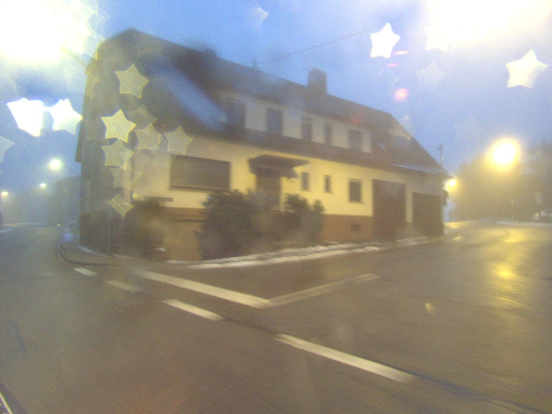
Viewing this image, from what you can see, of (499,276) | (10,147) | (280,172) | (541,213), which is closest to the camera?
(10,147)

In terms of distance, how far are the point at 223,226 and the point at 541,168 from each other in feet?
125

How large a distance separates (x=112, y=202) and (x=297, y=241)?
298 inches

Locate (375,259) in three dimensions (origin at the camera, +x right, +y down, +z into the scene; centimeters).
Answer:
(341, 176, 1242)

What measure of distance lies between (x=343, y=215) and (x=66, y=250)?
1380 centimetres

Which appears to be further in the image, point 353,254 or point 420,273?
point 353,254

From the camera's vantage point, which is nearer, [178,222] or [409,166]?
[178,222]

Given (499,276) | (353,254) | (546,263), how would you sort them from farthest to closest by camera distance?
(353,254) → (546,263) → (499,276)

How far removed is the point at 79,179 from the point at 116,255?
924cm

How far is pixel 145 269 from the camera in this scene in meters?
10.7

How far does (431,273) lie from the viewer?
932 centimetres

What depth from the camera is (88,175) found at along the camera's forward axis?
770 inches

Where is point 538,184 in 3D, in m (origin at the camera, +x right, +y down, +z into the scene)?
(27.74, -2.31, 37.75)

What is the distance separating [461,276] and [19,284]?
1031cm

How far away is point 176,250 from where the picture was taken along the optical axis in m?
14.9

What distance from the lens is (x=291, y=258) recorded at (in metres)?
12.8

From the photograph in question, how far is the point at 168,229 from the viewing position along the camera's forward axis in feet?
48.3

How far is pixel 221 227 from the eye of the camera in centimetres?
1486

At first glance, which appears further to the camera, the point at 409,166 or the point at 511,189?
the point at 511,189

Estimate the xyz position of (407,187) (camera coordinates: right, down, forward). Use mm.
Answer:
(8744, -1234, 24050)

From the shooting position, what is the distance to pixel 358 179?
69.6ft

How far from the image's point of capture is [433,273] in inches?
366

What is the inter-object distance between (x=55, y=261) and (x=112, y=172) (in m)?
3.90
